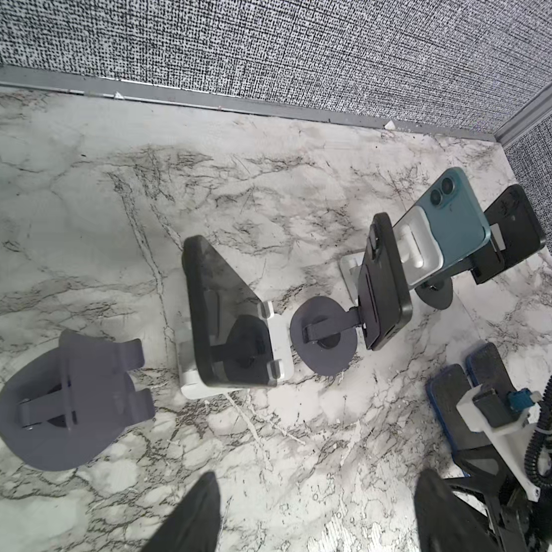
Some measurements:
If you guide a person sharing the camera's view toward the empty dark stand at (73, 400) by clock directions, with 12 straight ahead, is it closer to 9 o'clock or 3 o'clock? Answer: 9 o'clock
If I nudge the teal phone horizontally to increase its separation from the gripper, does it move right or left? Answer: Right
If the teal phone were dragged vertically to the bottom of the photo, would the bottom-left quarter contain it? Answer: No
